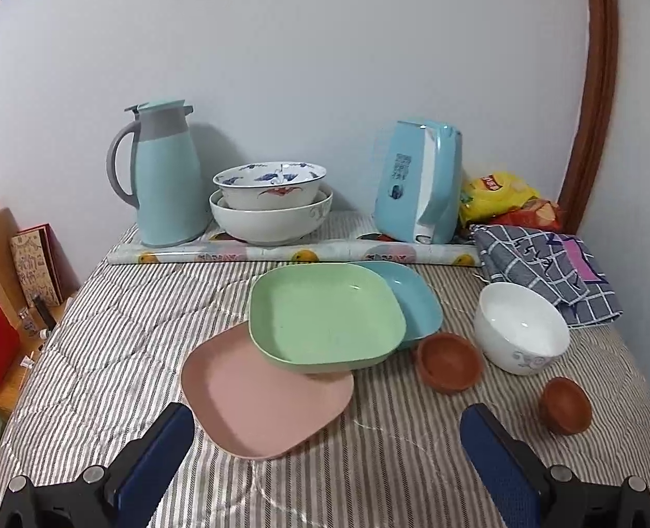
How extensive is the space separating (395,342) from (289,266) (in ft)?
0.484

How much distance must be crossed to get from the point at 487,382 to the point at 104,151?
30.33 inches

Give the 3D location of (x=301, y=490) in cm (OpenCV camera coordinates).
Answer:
(-1.9, 17.5, 20.2)

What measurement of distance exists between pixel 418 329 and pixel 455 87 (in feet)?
1.573

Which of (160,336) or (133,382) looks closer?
(133,382)

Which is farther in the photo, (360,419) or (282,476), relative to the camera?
(360,419)

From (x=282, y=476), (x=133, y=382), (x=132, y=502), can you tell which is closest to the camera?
(x=132, y=502)

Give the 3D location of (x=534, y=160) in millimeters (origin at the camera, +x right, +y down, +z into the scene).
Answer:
(471, -258, 589)

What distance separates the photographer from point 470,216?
535mm

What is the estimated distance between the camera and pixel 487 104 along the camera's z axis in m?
0.531

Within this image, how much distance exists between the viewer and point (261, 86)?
1.663 feet

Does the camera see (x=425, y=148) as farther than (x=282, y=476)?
Yes

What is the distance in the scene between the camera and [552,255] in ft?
1.431

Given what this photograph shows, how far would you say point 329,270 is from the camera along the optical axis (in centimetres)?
35.8

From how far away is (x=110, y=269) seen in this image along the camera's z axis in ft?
1.457

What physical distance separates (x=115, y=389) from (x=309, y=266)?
256 millimetres

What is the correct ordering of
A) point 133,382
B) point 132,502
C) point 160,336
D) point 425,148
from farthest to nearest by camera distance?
point 425,148
point 160,336
point 133,382
point 132,502

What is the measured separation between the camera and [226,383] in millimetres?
284

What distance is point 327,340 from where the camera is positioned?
0.300 m

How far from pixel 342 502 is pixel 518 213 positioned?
21.59 inches

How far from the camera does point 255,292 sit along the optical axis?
1.042 feet

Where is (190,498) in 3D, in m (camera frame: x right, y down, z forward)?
(-0.110, 0.180, 0.185)

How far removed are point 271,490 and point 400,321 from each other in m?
0.187
